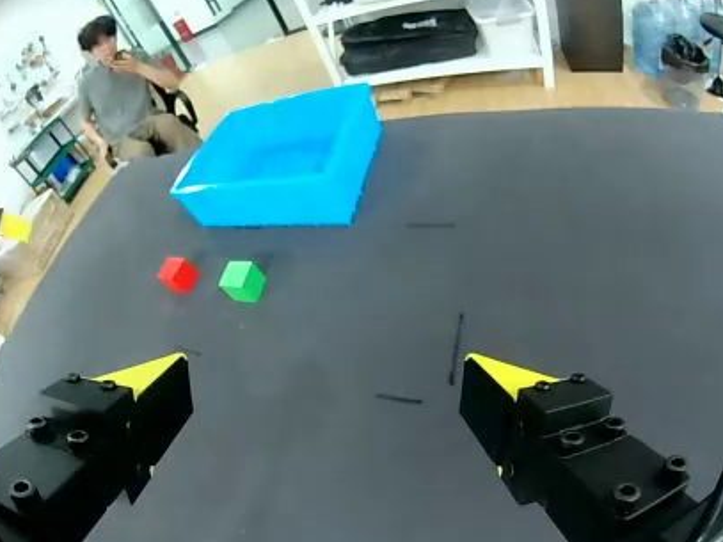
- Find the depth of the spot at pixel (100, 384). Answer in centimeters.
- approximately 7.3 cm
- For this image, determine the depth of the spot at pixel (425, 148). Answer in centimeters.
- approximately 41.5 cm
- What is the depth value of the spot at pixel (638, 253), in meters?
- approximately 0.254 m
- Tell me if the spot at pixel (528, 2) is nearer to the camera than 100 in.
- yep
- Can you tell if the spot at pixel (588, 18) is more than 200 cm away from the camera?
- nope
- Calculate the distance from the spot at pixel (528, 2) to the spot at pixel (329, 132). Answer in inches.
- approximately 63.7 in
